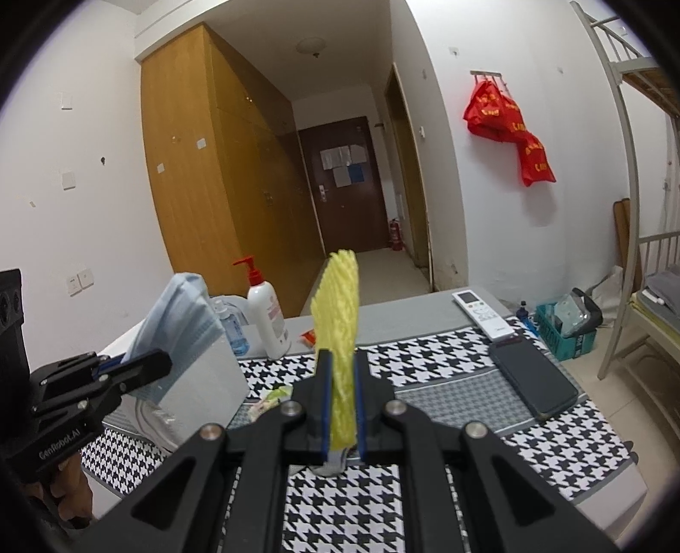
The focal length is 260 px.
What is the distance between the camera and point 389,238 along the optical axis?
395.4 centimetres

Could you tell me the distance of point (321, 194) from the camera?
381.2 cm

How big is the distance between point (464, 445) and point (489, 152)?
1.446 m

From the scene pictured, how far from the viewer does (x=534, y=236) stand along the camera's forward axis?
1201 millimetres

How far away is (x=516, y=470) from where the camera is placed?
0.143 feet

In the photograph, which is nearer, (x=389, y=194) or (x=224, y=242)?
(x=224, y=242)

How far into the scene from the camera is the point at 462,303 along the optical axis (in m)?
0.489

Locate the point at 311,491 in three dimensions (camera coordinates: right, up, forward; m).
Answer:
(-0.032, -0.231, 0.212)

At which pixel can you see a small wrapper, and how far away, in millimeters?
[272,397], 331 millimeters

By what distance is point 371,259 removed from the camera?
11.729 ft

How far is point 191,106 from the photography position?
1191 millimetres

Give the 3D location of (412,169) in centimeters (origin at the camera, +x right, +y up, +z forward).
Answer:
(76.3, 113.6, 254.7)

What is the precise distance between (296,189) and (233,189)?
5.553 feet

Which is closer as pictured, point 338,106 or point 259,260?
point 259,260

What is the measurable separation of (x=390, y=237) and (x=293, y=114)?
7.933ft

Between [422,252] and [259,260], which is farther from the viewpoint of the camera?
[422,252]

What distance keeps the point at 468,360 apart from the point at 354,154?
3751 mm

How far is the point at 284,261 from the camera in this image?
7.392ft
